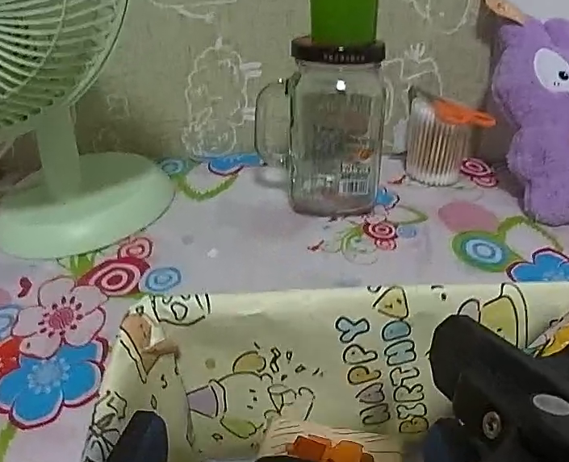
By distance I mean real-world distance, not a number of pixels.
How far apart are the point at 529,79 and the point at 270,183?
0.264m

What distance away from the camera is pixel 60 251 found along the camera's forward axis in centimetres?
36.4

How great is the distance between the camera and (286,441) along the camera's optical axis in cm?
17.0

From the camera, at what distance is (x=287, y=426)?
18.0cm

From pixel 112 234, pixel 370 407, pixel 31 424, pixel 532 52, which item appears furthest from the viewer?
pixel 532 52

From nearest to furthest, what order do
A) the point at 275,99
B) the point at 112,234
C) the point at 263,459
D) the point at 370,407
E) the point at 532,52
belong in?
1. the point at 263,459
2. the point at 370,407
3. the point at 112,234
4. the point at 532,52
5. the point at 275,99

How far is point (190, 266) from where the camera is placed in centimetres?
35.2

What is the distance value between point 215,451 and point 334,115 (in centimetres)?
25.7

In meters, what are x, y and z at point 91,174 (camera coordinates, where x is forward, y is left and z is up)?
(0.439, 0.179, 0.056)

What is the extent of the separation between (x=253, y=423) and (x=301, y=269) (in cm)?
17.0

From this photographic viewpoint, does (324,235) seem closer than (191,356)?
No

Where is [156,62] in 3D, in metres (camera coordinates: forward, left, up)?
(0.477, 0.129, 0.175)

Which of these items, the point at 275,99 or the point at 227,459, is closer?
the point at 227,459

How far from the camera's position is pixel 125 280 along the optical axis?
13.37 inches

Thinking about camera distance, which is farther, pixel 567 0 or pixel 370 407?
pixel 567 0

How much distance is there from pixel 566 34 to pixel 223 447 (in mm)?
497

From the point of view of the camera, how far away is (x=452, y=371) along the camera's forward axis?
0.357 feet

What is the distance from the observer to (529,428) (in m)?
0.068

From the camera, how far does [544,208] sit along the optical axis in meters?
0.398

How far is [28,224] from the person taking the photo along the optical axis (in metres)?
0.373

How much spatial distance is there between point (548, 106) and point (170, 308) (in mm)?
391

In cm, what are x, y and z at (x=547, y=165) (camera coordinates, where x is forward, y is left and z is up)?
(39.5, -23.1, 6.4)
